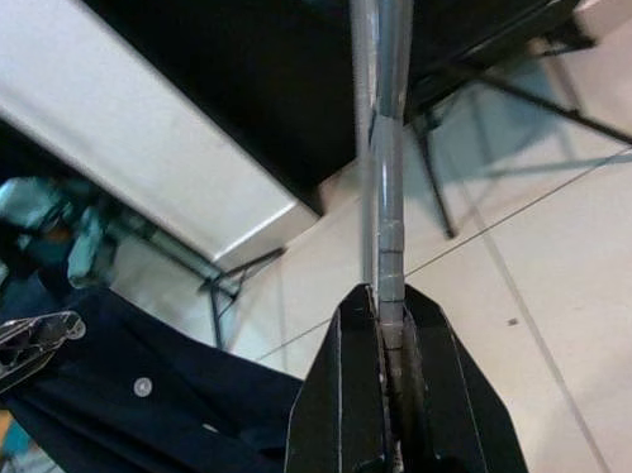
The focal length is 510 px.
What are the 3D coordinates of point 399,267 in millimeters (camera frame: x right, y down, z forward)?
(14, 5, 85)

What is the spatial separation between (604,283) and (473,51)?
44.7 centimetres

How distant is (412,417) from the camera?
0.073 m

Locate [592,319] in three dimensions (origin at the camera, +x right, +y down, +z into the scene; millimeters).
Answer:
(457, 137, 829)

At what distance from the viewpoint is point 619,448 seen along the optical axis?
0.722m

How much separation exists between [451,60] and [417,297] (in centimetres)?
82.8

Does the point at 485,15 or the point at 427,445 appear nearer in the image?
the point at 427,445

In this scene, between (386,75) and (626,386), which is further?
(626,386)

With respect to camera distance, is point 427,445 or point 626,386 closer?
point 427,445

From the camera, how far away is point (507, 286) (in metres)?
0.959

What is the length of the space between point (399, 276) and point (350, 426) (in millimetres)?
27

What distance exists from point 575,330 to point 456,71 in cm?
47.5

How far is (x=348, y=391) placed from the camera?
7.2 centimetres

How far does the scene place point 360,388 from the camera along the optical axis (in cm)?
7.3

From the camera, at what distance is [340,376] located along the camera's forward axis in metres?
0.075

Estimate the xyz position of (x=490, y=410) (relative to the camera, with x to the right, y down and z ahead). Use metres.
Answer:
(0.025, 0.025, 0.072)

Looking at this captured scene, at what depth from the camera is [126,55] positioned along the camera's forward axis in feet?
3.598

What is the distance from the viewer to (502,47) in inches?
32.16

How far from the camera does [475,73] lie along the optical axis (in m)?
0.837

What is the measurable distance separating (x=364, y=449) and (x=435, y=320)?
0.027 metres

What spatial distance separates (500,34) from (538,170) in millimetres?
360
